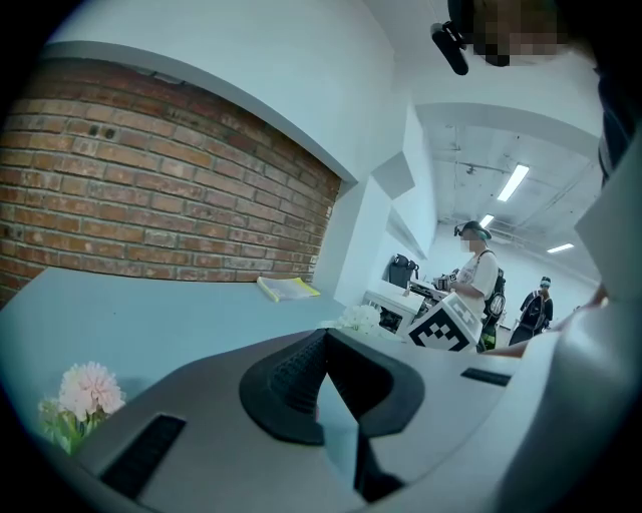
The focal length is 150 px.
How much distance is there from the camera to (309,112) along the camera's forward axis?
470 mm

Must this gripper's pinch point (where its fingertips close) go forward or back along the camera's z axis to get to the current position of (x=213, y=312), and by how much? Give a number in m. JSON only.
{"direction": "forward", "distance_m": 0.261}

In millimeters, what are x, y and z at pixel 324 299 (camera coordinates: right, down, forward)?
(5, 228, 738)

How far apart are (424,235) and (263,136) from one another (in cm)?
329.8

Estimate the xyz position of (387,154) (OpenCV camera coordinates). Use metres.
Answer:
(0.353, -0.545, 0.711)

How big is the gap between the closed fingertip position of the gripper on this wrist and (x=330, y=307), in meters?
0.59

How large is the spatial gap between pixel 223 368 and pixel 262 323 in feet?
1.36

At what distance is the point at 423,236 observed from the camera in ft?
9.03

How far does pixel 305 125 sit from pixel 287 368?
2.284 feet

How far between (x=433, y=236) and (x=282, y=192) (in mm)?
5140

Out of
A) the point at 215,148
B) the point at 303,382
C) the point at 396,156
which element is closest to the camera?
the point at 303,382

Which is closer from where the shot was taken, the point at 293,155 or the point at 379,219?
the point at 293,155

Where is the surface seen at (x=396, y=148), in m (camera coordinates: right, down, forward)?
(0.396, -0.570, 0.678)

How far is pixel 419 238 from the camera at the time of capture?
2454 mm

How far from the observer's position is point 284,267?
78.4 centimetres

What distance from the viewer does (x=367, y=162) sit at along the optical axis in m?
0.79

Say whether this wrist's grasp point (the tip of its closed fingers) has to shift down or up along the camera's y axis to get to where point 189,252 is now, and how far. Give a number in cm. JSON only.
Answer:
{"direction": "up", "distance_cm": 5.6}

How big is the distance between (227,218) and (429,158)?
121.81 inches

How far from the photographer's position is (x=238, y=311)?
1.391 ft

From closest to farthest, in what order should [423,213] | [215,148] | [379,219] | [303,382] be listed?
[303,382]
[215,148]
[379,219]
[423,213]

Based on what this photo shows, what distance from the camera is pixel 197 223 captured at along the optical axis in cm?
44.2

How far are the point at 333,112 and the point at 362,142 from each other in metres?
0.27

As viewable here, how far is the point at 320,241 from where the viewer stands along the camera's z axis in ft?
3.05

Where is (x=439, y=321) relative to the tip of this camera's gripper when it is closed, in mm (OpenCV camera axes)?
(124, 23, 29)

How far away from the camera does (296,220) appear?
75.9cm

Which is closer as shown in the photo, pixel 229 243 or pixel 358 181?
pixel 229 243

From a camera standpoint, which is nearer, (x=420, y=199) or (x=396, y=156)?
(x=396, y=156)
